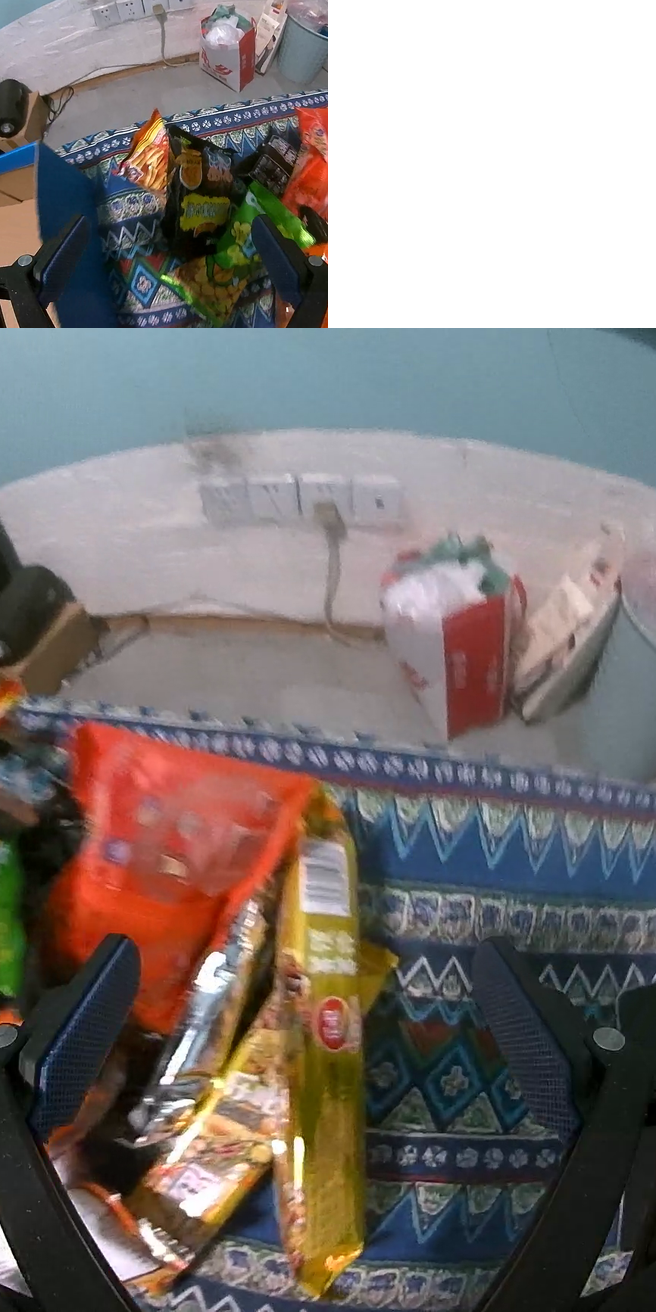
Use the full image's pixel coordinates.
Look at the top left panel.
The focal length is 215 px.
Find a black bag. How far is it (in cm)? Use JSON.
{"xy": [198, 196], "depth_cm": 17.5}
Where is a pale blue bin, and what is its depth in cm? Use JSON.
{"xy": [307, 49], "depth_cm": 58.9}
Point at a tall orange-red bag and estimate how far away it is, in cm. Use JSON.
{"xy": [317, 164], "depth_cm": 16.4}
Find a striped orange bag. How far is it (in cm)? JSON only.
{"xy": [150, 154], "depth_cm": 19.5}
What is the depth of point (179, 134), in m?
0.180
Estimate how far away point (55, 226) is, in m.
0.143
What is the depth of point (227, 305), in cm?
15.2
